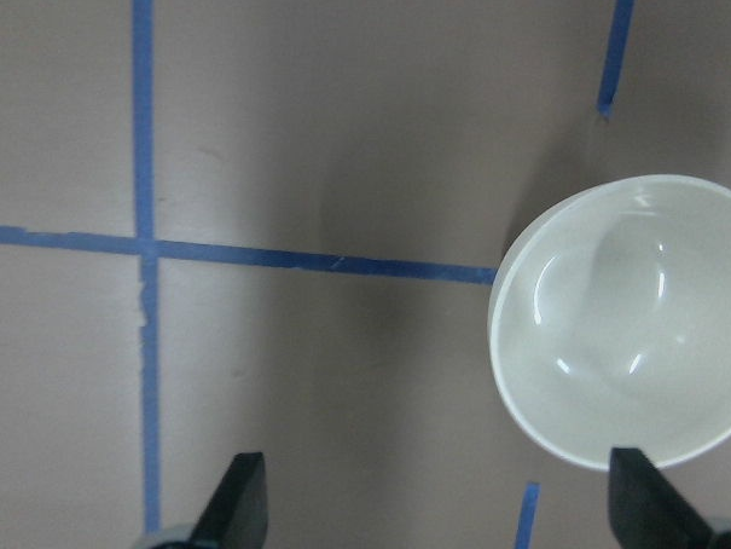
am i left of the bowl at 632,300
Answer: yes
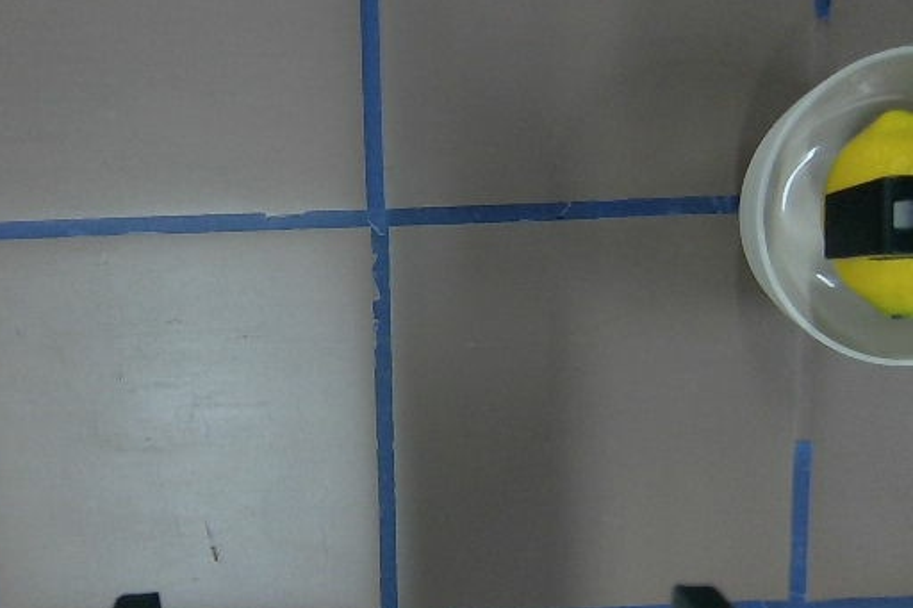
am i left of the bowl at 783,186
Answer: yes
